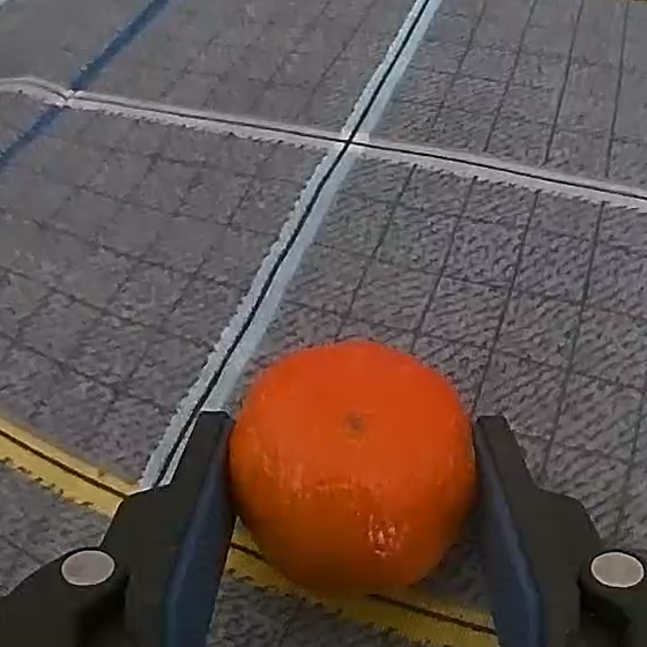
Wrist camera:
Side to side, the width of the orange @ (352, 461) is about 3.8 centimeters.
